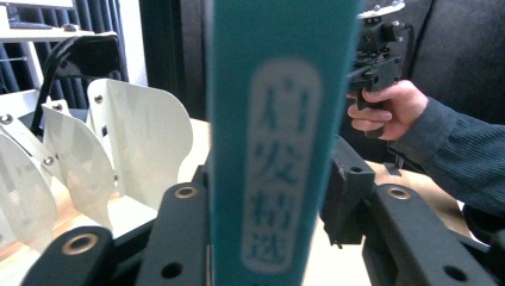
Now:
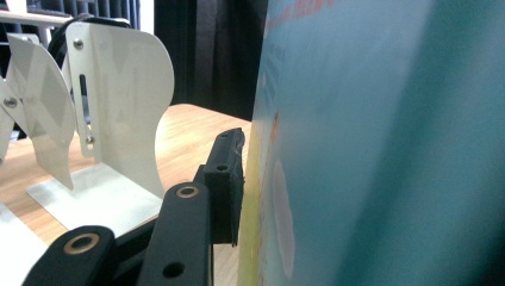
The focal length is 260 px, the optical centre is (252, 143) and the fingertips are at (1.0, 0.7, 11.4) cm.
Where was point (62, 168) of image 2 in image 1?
[101, 212]
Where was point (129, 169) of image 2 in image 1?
[153, 201]
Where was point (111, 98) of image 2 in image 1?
[128, 137]
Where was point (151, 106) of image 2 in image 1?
[166, 141]
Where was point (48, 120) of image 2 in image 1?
[80, 169]
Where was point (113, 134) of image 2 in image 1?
[134, 169]
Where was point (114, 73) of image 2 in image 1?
[130, 115]
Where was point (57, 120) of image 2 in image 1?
[89, 168]
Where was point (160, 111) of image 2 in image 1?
[178, 148]
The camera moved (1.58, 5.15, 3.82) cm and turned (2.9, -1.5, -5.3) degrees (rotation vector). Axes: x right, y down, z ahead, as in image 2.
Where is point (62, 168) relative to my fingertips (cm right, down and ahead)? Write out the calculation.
Same point in image 1: (101, 212)
Lens distortion: small
With the camera's turn undone = (101, 212) rotated by (-2.9, 1.5, 5.3) degrees = (102, 211)
Shift in y = 211 - 168 = 43 px
Pixels from centre = 211 - 143 = 68 px
Depth = (focal length * move down - pixels from centre * move ahead) / shift = (260 * 5.15 - 68 * 3.82) / 43 = (1339 - 259.76) / 43 = 1079.24 / 43 = 25.1 cm
Right of the camera ~ -18.6 cm
Down from the camera ~ 2.5 cm
Offset = (right, down, depth) - fingertips = (-18.6, 2.5, 25.1) - (1.0, 0.7, 11.4) = (-19.6, 1.8, 13.7) cm
If I closed now, would that point be between the fingertips? no
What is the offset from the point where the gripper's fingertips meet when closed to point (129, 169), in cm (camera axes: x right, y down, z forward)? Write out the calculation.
Same point in image 1: (153, 201)
Lens distortion: small
With the camera's turn undone = (153, 201) rotated by (-2.9, 1.5, 5.3) degrees = (154, 205)
Shift in y = 205 - 169 = 36 px
Pixels from centre = 205 - 143 = 62 px
Depth = (focal length * move down - pixels from centre * move ahead) / shift = (260 * 5.15 - 62 * 3.82) / 36 = (1339 - 236.84) / 36 = 1102.16 / 36 = 30.6 cm
Right of the camera = (x - centre x) * depth / focal length = (129 - 252) * 30.6 / 260 = -14.5 cm
Down from the camera = (y - centre y) * depth / focal length = (169 - 143) * 30.6 / 260 = 3.1 cm
Offset = (right, down, depth) - fingertips = (-14.5, 3.1, 30.6) - (1.0, 0.7, 11.4) = (-15.5, 2.4, 19.2) cm
If I closed now, would that point be between the fingertips? no
